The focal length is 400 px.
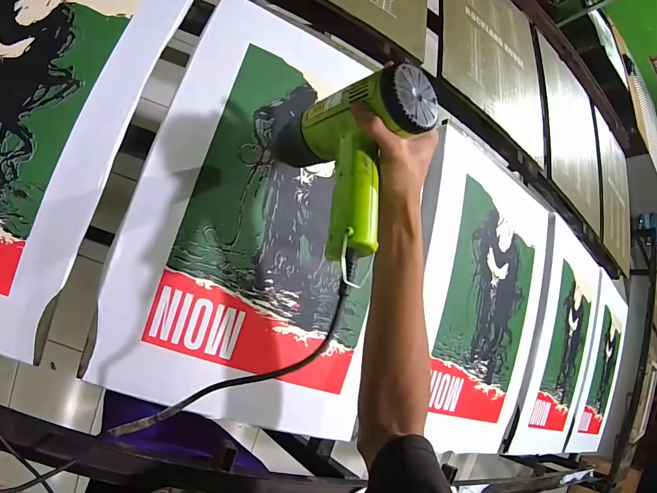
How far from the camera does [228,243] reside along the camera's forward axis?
1.741 ft

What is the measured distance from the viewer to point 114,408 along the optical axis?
54.2cm

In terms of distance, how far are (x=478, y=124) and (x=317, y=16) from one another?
47.9 cm

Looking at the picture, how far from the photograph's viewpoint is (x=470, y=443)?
786mm

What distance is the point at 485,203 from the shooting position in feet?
2.74

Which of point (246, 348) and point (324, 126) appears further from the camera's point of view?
point (246, 348)

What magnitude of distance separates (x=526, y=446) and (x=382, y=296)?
90.1cm

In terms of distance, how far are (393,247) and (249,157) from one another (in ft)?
0.88

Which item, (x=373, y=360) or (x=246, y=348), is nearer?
(x=373, y=360)

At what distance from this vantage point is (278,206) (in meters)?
0.57

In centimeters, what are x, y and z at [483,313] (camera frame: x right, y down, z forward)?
(34.2, 13.5, 81.1)

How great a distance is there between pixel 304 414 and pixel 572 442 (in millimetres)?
1191

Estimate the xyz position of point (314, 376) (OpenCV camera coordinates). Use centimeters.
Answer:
(-1.7, 19.8, 59.2)

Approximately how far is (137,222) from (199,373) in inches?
8.60

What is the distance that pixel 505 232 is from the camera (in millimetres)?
864

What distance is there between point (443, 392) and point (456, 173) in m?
0.43

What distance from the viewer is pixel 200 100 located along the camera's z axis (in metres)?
0.52

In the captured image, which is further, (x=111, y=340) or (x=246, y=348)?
(x=246, y=348)

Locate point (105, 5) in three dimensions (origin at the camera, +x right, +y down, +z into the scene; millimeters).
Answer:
(-300, -371, 445)

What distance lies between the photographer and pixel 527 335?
0.90 meters

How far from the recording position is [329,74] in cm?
64.2
